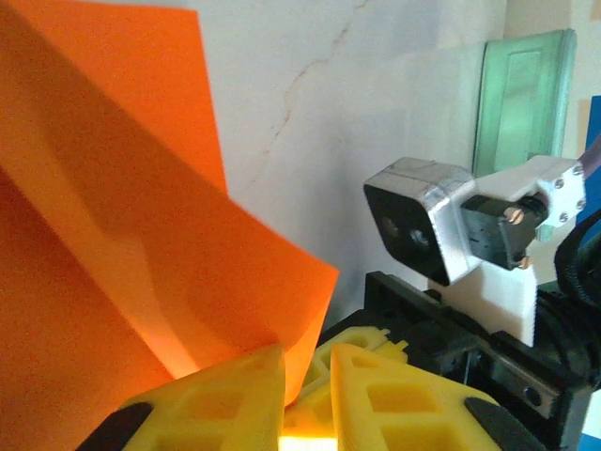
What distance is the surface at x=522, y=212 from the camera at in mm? around 120 mm
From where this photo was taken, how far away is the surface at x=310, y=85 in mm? around 154 mm
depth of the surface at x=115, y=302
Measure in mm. around 86 mm
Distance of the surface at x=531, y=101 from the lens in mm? around 429 mm
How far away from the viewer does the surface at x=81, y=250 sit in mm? around 80 mm
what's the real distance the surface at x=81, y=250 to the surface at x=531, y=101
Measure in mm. around 496 mm
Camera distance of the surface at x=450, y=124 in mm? around 357 mm
